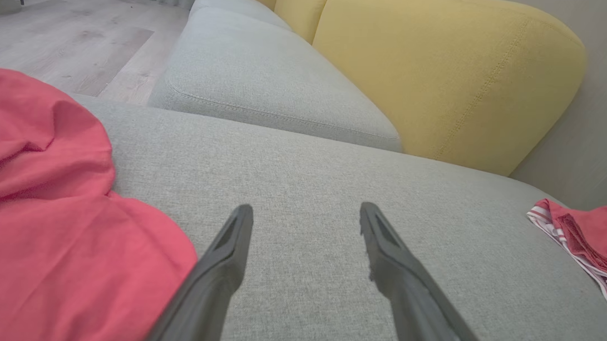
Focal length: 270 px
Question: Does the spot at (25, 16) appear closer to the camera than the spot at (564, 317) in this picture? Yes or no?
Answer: no

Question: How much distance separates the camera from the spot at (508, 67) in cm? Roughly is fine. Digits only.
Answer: 54

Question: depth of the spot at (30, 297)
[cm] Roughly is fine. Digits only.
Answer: 10

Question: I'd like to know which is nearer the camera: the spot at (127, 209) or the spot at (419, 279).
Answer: spot at (419, 279)

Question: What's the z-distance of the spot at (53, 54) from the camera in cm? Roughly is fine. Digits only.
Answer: 117

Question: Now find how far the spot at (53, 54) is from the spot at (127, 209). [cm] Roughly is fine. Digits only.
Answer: 151

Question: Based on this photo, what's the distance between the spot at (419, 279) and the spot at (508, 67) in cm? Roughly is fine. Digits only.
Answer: 65

